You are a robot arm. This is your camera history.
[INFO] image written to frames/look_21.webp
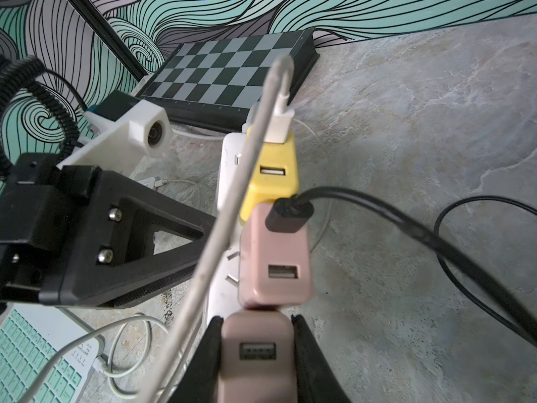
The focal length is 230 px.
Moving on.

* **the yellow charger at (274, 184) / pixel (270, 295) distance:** 4 cm
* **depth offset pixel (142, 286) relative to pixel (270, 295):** 4 cm
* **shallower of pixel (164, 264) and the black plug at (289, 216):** the black plug at (289, 216)
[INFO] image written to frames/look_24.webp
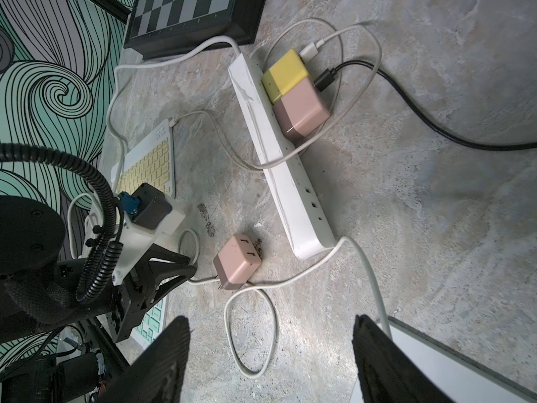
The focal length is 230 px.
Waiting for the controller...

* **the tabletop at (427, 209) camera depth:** 17 cm
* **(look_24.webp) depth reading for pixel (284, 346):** 23 cm
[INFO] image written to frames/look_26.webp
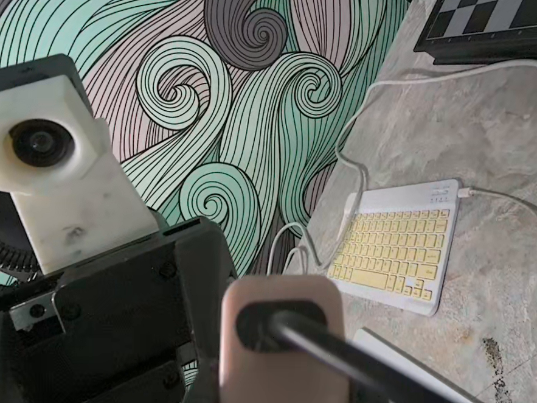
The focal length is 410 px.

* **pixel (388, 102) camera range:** 70 cm
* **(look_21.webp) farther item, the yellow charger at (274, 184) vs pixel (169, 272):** pixel (169, 272)
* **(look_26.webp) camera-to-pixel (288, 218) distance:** 88 cm
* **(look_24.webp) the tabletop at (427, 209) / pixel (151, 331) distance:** 41 cm
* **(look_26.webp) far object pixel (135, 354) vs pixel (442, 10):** pixel (442, 10)
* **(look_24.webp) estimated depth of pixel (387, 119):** 19 cm
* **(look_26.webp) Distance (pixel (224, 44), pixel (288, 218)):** 36 cm
